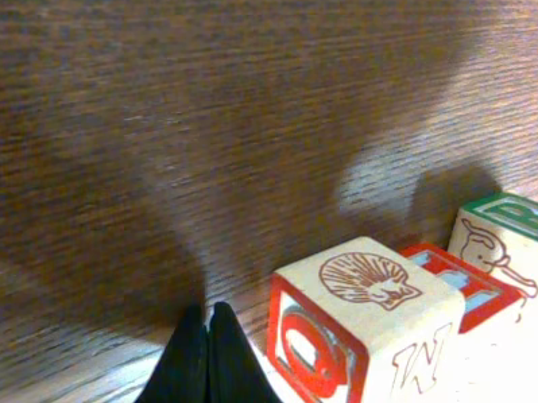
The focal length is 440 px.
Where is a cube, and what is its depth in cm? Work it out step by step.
Pixel: (364, 310)
Edges: (269, 321), (457, 329)
Apparent size = √((457 − 269)² + (329 − 321)²) = 188 px
Real size ≈ 4.1 cm
Distance from the camera = focal length × real size / apparent size = 440 × 4.1 / 188 = 9.6 cm
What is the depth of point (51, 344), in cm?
8.0
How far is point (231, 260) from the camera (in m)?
0.096
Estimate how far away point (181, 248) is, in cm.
8.8
